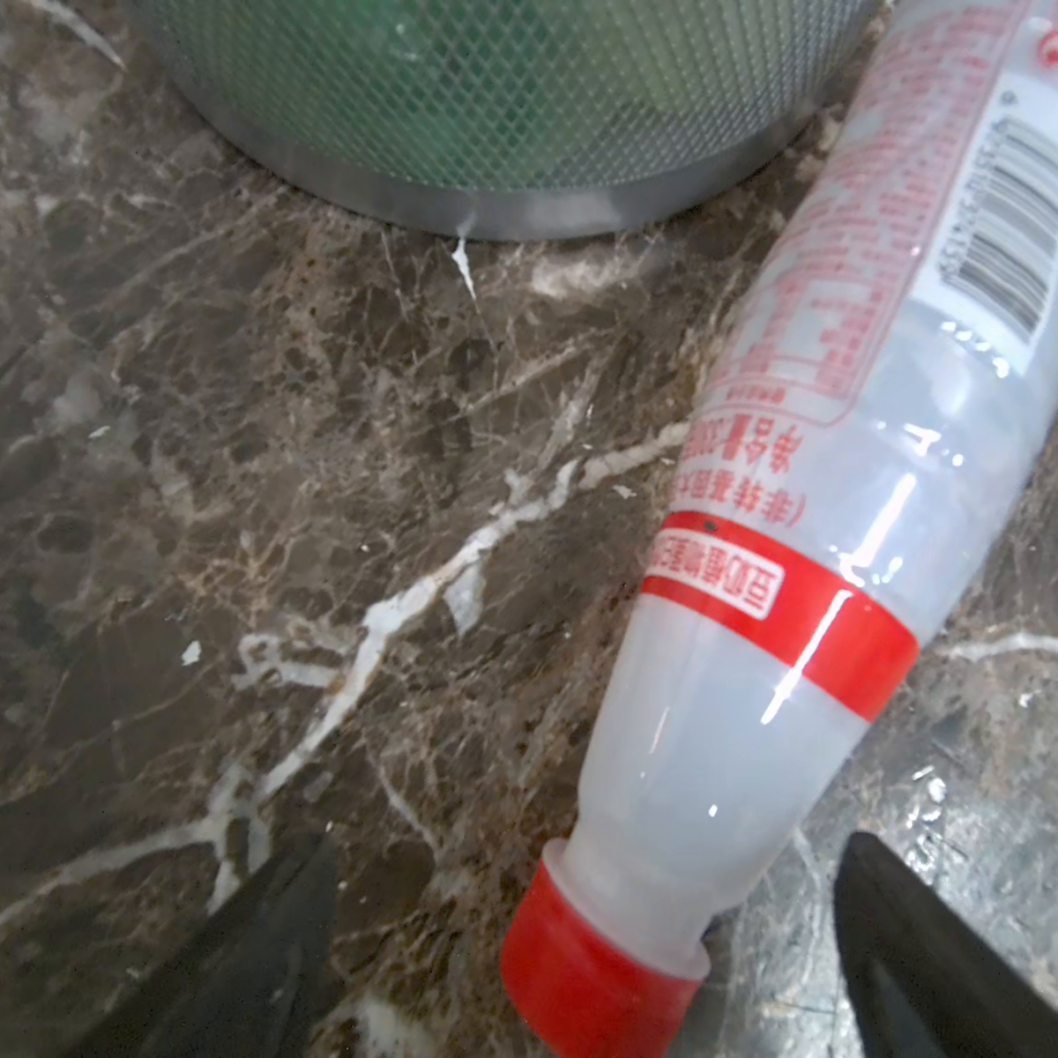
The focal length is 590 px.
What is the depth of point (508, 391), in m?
0.138
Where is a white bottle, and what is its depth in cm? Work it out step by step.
Location: (887, 380)
Opposite edges: (689, 437), (978, 567)
Apparent span = sqrt((978 - 689)^2 + (567 - 437)^2) = 317 px
Real span ≈ 4.9 cm
Distance from the camera = focal length * real span / apparent span = 590 * 4.9 / 317 = 9.1 cm
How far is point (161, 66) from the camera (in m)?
0.154
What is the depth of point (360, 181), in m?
0.135
